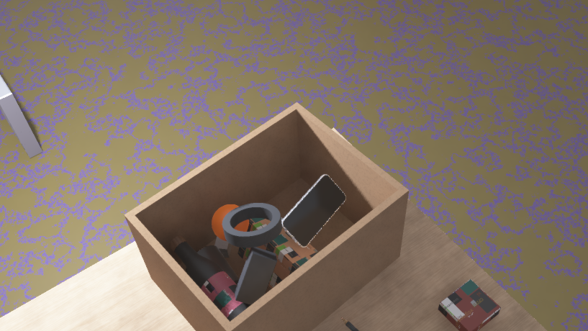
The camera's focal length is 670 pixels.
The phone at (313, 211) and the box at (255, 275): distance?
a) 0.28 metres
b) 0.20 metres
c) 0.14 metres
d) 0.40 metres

b

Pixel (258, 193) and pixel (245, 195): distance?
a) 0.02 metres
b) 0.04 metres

b

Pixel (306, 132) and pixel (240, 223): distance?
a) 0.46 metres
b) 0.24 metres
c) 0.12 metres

b

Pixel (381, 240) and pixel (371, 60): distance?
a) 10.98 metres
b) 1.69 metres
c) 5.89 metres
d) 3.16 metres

b

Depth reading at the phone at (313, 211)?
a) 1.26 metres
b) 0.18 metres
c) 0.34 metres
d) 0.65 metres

a

